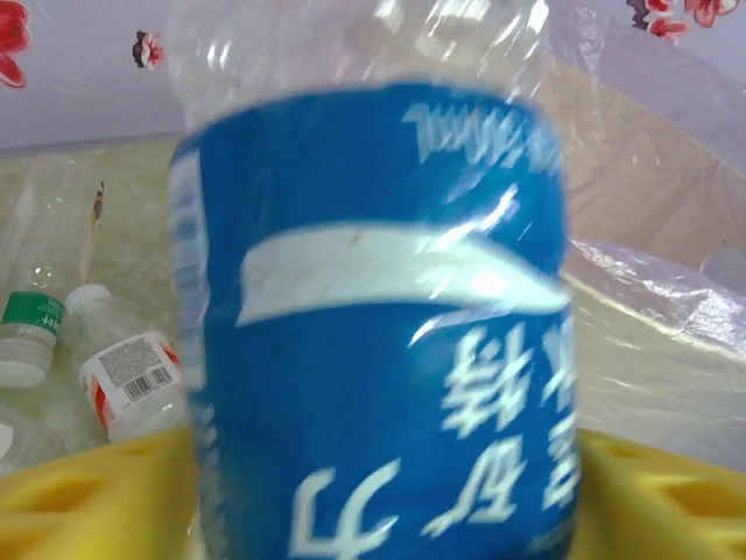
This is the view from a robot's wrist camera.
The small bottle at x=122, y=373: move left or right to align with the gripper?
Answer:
right
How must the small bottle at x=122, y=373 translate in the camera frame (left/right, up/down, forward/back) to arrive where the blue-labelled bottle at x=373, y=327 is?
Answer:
right 16.8 centimetres, up 5.7 centimetres, back 24.5 centimetres
